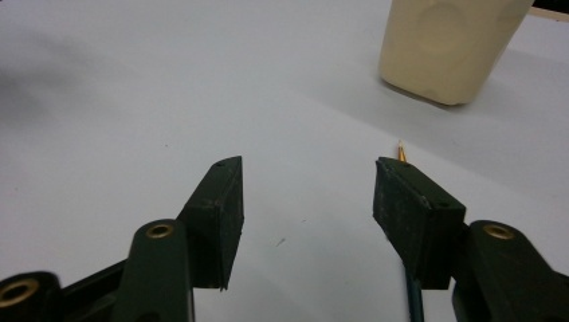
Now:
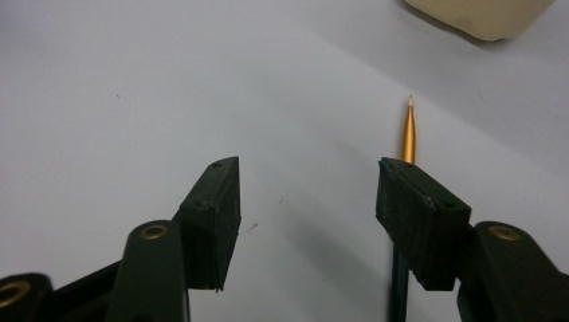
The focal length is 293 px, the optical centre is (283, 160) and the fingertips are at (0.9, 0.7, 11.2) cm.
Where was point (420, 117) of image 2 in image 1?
[409, 156]
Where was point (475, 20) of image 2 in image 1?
[438, 90]
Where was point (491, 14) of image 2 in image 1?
[448, 85]
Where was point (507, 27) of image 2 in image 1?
[462, 93]
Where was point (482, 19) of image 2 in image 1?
[442, 89]
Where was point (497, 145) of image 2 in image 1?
[473, 175]
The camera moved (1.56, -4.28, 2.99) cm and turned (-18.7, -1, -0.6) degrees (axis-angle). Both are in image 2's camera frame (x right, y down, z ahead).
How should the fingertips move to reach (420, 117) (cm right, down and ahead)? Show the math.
Same point in image 1: (409, 156)
Lens distortion: small
Without the rotation = (409, 156) rotated by (18.7, 1, 0.6) degrees = (424, 57)
Disparity in y = 57 - 117 = -60 px
Pixels from centre = 57 - 160 = -103 px
Depth = (focal length × move down - pixels from centre × move ahead) / disparity = (293 × (-4.28) - (-103) × 2.99) / (-60) = (-1254.04 - (-307.97)) / (-60) = -946.07 / (-60) = 15.8 cm
Right of the camera = (x - centre x) × depth / focal length = (420 - 283) × 15.8 / 293 = 7.4 cm
Down from the camera = (y - centre y) × depth / focal length = (117 - 160) × 15.8 / 293 = -2.3 cm
From the fingertips = (right, down, depth) - fingertips = (7.4, -2.3, 15.8) - (0.9, 0.7, 11.2) = (6.5, -3.0, 4.6) cm
Between the fingers? no
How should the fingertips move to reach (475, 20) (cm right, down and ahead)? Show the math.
Same point in image 1: (438, 90)
Lens distortion: small
Without the rotation = (438, 90) rotated by (18.7, 1, 0.6) degrees = (470, -23)
Disparity in y = -23 - 20 = -43 px
Pixels from centre = -23 - 160 = -183 px
Depth = (focal length × move down - pixels from centre × move ahead) / disparity = (293 × (-4.28) - (-183) × 2.99) / (-43) = (-1254.04 - (-547.17)) / (-43) = -706.87 / (-43) = 16.4 cm
Right of the camera ≈ 10.9 cm
Down from the camera ≈ -7.9 cm
From the fingertips = (right, down, depth) - fingertips = (10.9, -7.9, 16.4) - (0.9, 0.7, 11.2) = (10.0, -8.6, 5.2) cm
Between the fingers? no
